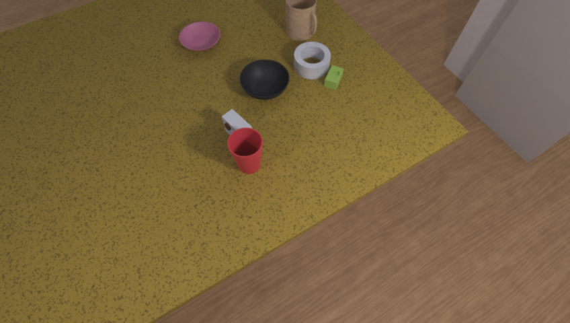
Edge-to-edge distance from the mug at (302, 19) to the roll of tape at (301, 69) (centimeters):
4.7 centimeters
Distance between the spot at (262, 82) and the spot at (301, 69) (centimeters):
12.7 centimeters
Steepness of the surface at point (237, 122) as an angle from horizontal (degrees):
0°
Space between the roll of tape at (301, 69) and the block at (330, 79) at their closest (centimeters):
1.0 centimeters
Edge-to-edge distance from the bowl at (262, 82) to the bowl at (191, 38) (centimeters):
15.9 centimeters
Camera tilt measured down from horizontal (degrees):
61°
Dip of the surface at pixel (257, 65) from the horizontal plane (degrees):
65°
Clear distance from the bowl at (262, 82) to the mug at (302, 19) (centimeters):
16.0 centimeters
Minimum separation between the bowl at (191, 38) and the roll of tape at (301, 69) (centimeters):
25.7 centimeters
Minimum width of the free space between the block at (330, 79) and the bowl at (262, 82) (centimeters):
10.9 centimeters
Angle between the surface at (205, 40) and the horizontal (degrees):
0°
